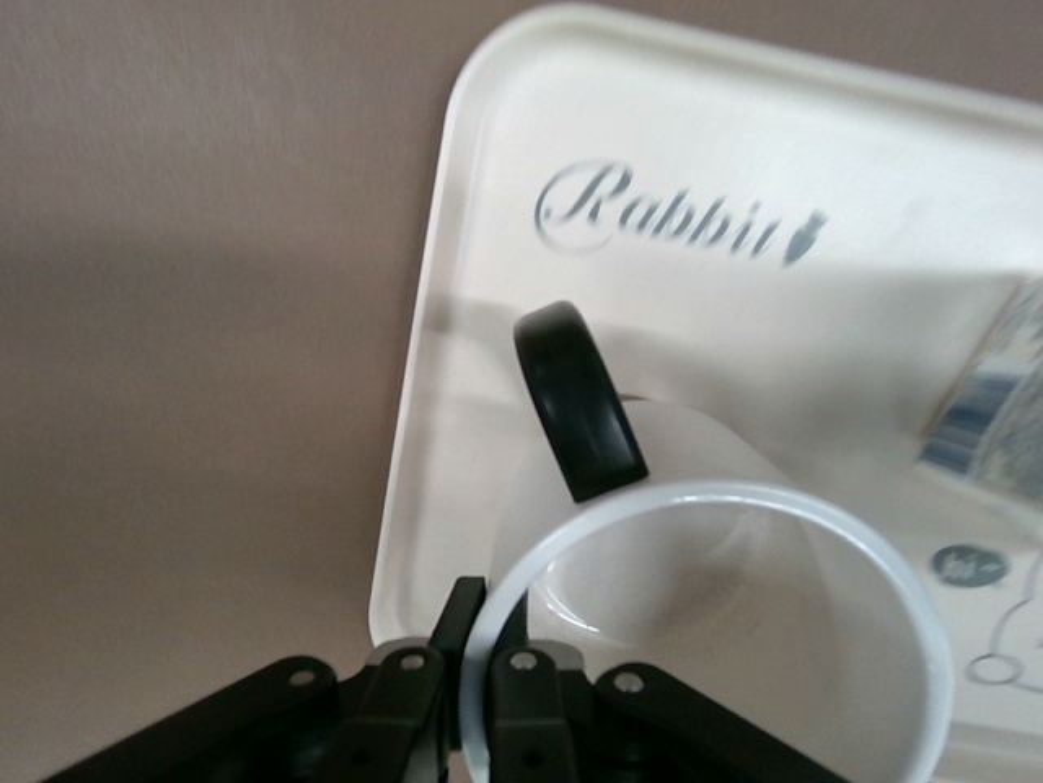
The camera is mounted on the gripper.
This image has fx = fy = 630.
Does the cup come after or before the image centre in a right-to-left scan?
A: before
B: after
A
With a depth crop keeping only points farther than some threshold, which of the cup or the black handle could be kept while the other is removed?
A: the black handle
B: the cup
B
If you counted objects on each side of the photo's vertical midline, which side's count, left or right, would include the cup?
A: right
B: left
A
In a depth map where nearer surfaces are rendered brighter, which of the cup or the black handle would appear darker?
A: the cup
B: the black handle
A
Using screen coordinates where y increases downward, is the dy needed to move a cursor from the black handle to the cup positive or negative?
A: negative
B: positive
B
